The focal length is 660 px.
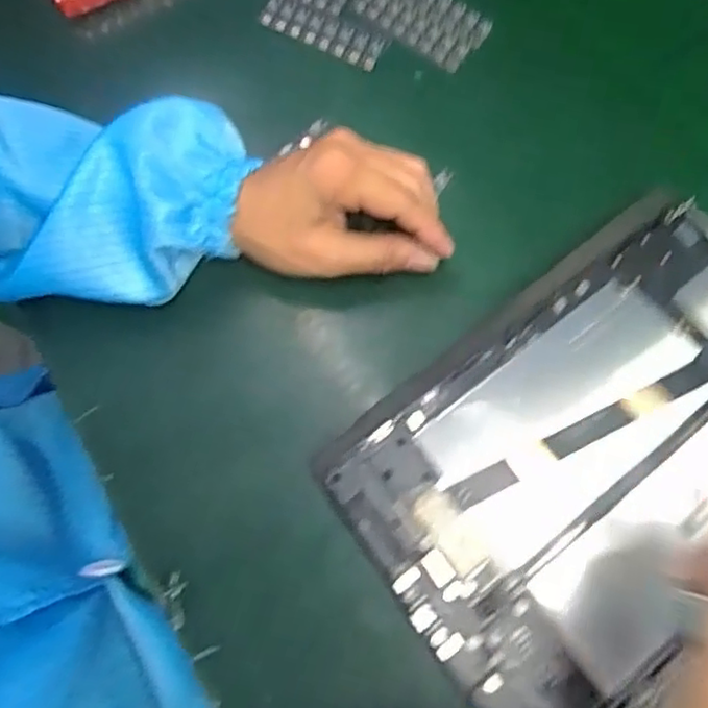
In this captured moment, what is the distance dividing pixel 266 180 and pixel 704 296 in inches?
9.10

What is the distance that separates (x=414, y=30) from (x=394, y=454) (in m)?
0.288

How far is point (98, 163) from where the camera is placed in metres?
0.336

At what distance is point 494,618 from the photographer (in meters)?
0.293

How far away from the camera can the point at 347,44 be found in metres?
0.426

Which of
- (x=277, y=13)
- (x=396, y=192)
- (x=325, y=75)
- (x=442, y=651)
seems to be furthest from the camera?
(x=325, y=75)

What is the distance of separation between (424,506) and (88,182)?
227 mm

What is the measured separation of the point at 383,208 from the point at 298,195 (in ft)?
0.139

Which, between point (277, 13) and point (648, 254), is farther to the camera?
point (277, 13)

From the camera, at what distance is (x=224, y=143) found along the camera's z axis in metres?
0.362

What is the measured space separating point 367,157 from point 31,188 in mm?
171

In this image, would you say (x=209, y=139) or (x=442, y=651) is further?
(x=209, y=139)

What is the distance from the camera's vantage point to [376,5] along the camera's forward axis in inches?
17.19

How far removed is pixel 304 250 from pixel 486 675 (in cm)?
20.5

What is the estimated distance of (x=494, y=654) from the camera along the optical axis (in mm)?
287

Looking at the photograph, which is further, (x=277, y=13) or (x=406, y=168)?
(x=277, y=13)

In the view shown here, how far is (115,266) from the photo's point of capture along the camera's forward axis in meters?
0.354

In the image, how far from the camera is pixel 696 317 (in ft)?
1.036

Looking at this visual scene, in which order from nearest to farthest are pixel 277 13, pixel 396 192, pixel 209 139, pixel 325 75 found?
1. pixel 396 192
2. pixel 209 139
3. pixel 277 13
4. pixel 325 75

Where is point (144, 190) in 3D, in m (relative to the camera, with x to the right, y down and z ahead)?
(-0.100, -0.082, 0.325)

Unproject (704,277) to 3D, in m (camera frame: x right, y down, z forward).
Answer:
(0.181, -0.040, 0.321)

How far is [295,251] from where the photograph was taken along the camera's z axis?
33.7 centimetres

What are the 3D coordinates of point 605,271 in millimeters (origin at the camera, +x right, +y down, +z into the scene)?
(133, -44, 332)
